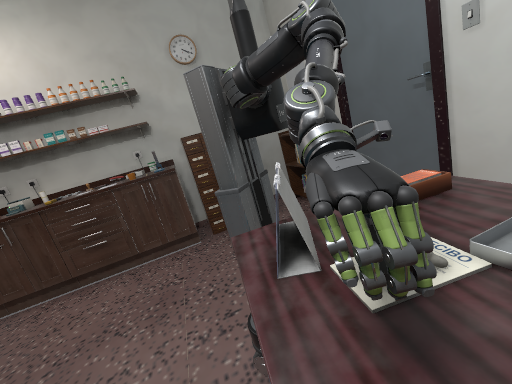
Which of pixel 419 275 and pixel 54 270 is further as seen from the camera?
pixel 54 270

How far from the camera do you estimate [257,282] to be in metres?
0.417

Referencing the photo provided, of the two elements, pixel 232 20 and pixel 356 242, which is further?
pixel 232 20

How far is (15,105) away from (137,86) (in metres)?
1.087

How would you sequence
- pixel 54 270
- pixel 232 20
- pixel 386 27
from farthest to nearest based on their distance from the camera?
pixel 54 270 → pixel 386 27 → pixel 232 20

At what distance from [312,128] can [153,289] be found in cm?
212.7

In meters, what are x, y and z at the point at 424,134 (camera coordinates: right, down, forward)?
(1.134, -0.387, 1.653)

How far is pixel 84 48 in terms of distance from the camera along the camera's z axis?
2.508 m

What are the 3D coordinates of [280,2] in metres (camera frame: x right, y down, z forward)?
(0.263, -2.031, 2.634)

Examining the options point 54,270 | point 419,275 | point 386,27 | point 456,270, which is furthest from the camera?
point 54,270

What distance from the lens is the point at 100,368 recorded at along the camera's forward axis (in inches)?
53.07

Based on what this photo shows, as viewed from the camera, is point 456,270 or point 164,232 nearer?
point 456,270

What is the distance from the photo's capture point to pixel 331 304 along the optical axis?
1.070ft

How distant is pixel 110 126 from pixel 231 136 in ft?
7.944

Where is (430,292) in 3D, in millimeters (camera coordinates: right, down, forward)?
(135, 78, 190)

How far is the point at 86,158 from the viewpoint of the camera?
266.2 centimetres

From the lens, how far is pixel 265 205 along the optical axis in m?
1.010

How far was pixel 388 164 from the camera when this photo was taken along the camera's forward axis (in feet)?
6.637

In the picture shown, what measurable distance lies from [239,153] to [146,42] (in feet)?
8.435

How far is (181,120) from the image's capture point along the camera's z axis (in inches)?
113.95

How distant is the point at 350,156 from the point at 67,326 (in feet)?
7.910

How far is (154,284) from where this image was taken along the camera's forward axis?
2078 millimetres

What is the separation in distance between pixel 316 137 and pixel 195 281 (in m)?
1.925
